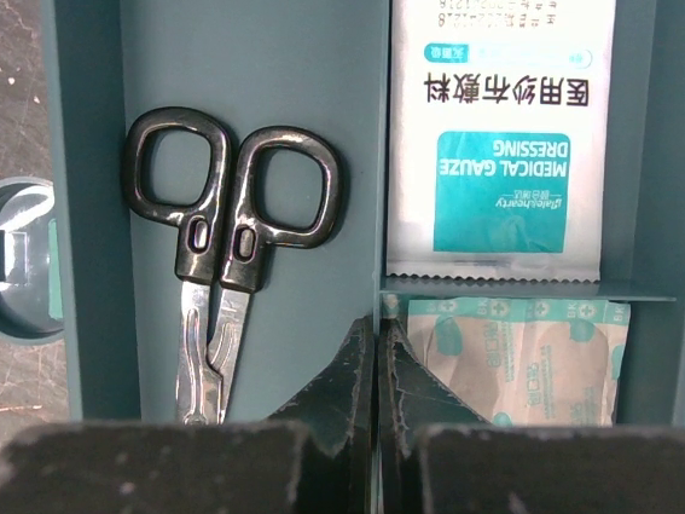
<question>Can you tell how far point x=179, y=275 is from the camera, in m?</question>
<answer>about 0.15 m</answer>
<question>Can you tell how far point x=361, y=432 is from the camera, in m?</question>
<answer>about 0.07 m</answer>
<question>Can you tell how far point x=487, y=17 is from the camera, in m?</question>
<answer>about 0.13 m</answer>
<question>Can you tell how far point x=292, y=111 is from the camera, in m?</question>
<answer>about 0.15 m</answer>
<question>Can you tell how far point x=97, y=406 is from the camera, in m?</question>
<answer>about 0.14 m</answer>
<question>Can you tell how far point x=476, y=334 is from the camera, in m?</question>
<answer>about 0.13 m</answer>
